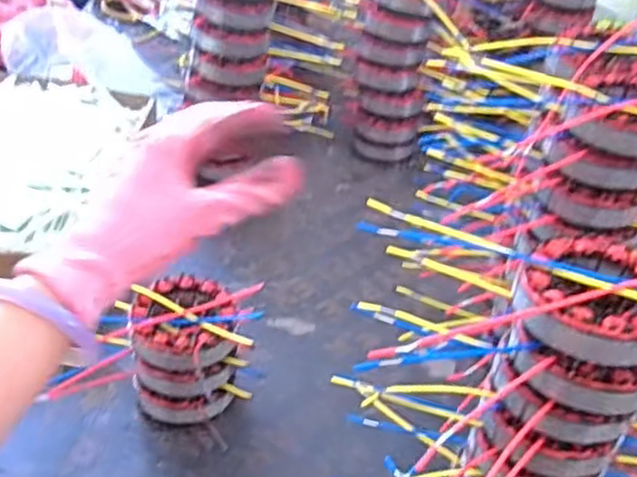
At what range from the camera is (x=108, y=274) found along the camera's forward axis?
0.37m

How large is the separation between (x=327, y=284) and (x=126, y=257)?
1.337 feet

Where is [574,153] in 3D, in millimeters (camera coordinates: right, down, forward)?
(188, -62, 531)

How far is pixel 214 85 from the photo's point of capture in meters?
0.82

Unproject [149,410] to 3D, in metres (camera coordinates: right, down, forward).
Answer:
(-0.140, 0.143, 0.600)

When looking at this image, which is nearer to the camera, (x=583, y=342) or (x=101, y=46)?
(x=583, y=342)

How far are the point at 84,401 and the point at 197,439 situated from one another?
10.5cm

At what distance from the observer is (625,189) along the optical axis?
1.740ft

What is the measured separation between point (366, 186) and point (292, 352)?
0.30 metres

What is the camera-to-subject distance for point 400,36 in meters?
0.89

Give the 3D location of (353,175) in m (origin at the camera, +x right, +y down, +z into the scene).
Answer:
(0.046, -0.082, 0.942)

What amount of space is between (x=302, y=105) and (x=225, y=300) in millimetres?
401

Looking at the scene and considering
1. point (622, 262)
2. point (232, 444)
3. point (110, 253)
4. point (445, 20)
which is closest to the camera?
point (110, 253)

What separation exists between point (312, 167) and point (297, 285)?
23.2cm

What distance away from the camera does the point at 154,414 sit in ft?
1.97

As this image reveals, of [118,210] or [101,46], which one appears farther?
[101,46]

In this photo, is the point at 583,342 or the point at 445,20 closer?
the point at 583,342

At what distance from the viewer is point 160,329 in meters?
0.57

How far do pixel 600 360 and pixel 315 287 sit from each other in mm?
404

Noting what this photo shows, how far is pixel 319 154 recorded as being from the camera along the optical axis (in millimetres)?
976

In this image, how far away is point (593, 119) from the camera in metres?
0.51

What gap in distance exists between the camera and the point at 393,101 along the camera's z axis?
0.92 m

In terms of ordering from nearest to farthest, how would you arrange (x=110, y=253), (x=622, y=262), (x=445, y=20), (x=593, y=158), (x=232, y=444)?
1. (x=110, y=253)
2. (x=622, y=262)
3. (x=593, y=158)
4. (x=232, y=444)
5. (x=445, y=20)
